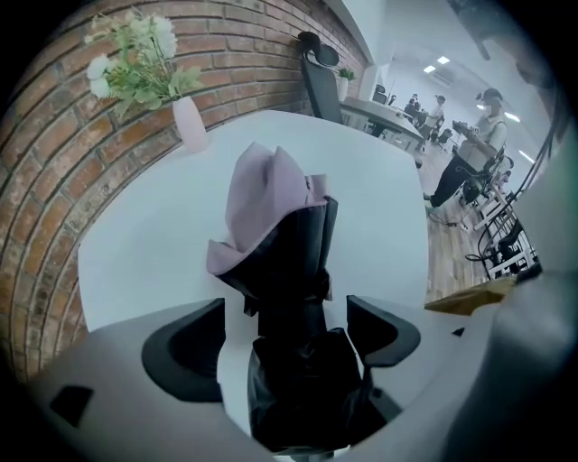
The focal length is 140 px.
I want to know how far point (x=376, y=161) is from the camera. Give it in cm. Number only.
25.7
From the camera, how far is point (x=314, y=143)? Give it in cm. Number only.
29.1
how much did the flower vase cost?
Can't tell from a photo.
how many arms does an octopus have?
Eight arms.
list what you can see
A white table, a vase of white flowers, a brick wall, a purplish cloth-like item, a black gripper, a dark chair, a desk and some people.
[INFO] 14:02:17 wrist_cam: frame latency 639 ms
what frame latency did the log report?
The log reported a frame latency of 639 ms.
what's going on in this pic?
A gripper's wrist camera looks over a white table by a brick wall, with a purplish cloth-like item and a black item at the gripper and people with equipment in the room behind.
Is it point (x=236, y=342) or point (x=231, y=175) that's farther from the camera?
point (x=231, y=175)
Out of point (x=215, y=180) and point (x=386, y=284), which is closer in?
point (x=386, y=284)
